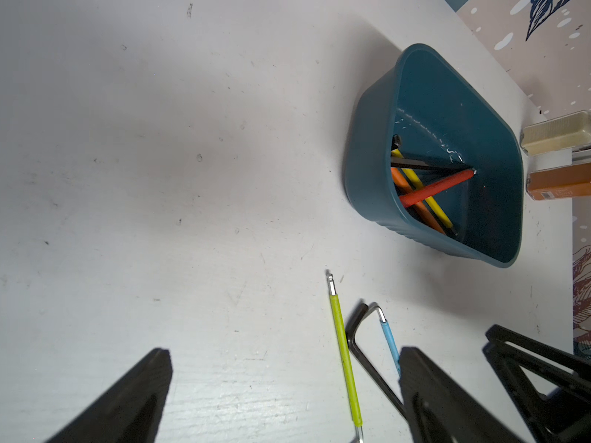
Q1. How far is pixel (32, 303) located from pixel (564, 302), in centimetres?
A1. 85.5 centimetres.

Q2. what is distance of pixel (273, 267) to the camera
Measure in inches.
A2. 8.5 inches.

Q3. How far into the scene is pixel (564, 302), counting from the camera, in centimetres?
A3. 56.5 centimetres.

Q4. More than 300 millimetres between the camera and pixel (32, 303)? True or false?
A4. False.

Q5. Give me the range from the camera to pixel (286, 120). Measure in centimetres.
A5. 22.9 centimetres.

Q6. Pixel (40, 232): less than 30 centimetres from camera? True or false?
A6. True.

